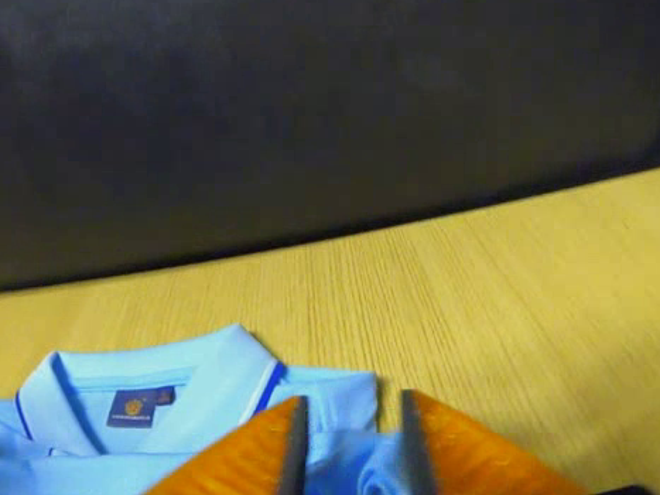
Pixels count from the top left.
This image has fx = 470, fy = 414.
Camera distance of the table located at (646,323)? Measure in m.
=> 0.198
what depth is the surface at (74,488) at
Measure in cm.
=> 16.1
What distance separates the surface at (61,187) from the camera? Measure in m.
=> 0.269
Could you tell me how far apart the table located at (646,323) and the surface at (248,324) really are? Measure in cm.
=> 23.0
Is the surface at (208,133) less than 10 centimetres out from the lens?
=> nope
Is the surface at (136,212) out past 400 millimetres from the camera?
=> nope
